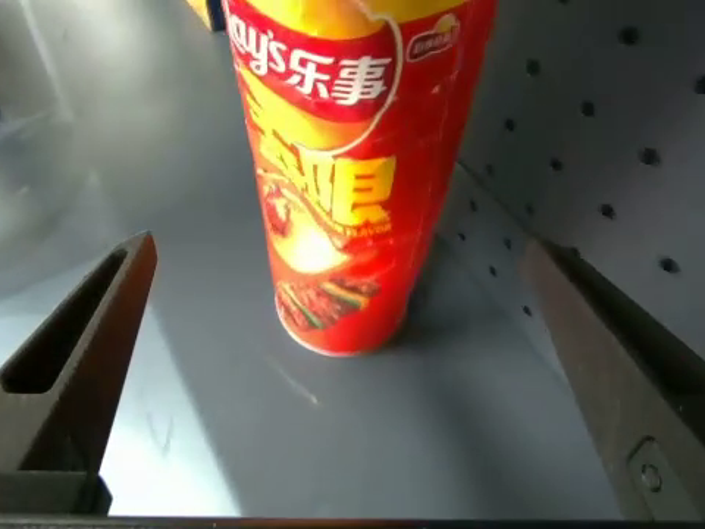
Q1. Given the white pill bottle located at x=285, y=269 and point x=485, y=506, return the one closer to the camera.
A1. can't see any white pill bottle

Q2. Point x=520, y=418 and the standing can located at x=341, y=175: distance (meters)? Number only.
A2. 0.157

